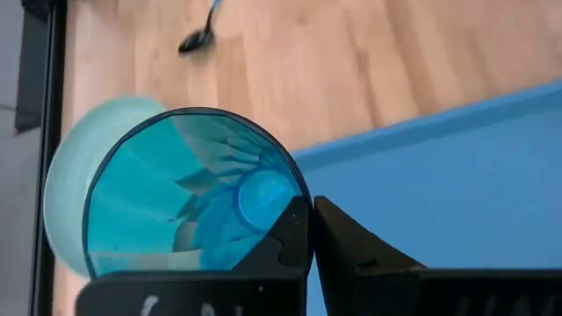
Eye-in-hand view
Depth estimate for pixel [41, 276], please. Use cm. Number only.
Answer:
42.6
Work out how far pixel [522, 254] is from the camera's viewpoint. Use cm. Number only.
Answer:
25.5
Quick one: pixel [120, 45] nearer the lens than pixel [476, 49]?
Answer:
No
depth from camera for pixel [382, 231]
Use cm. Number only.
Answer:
29.6
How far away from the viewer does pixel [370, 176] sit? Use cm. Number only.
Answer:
31.1
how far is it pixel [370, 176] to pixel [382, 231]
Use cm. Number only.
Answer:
5.9
